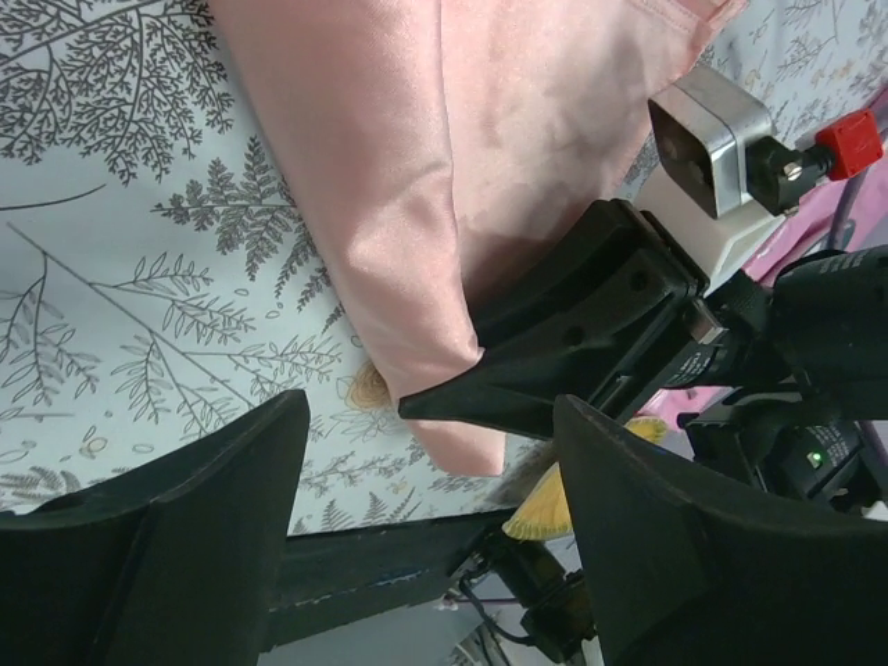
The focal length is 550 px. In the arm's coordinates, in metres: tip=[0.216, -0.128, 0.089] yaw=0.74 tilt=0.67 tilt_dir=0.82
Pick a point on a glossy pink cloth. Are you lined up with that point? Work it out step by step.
Glossy pink cloth: pixel (446, 132)
Where the gripper would land if lowered vertically: (300, 268)
Offset right in the image ≈ 0.040 m
Offset up in the image ≈ 0.049 m
Image right, in the arm's axes = (cos(yaw), sin(yaw)) = (cos(0.74), sin(0.74)) = (0.738, 0.674)
Image up, in the arm's axes = (-sin(yaw), cos(yaw)) = (-0.674, 0.738)
Move = offset right · image right + offset up · image up = 0.040 · (0.738, 0.674) + 0.049 · (-0.674, 0.738) = (-0.004, 0.063) m
Target = tip + move = (0.216, -0.128) + (-0.004, 0.063) = (0.212, -0.065) m
Distance to move = √((-0.004)² + 0.063²) = 0.063 m
Lined up (within 0.02 m)? 0.063 ≥ 0.02, so no
